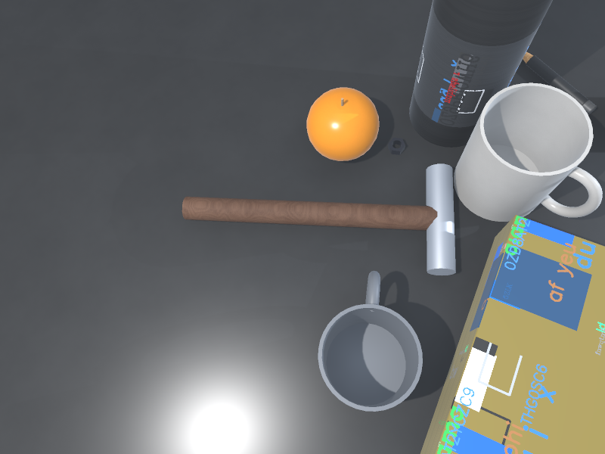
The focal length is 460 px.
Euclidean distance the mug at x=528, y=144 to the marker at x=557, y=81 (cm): 9.6
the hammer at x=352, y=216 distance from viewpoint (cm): 45.9
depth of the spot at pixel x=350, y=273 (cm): 46.3
